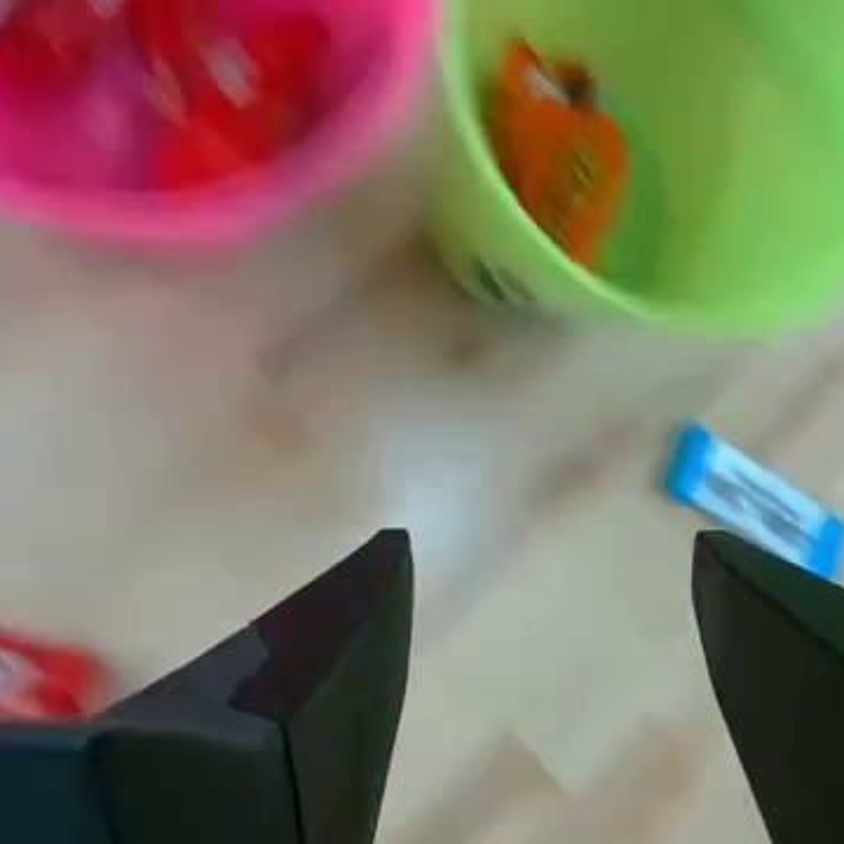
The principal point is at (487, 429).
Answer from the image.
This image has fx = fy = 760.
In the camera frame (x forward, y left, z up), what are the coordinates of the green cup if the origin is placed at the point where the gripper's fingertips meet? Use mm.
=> (164, -88, 142)
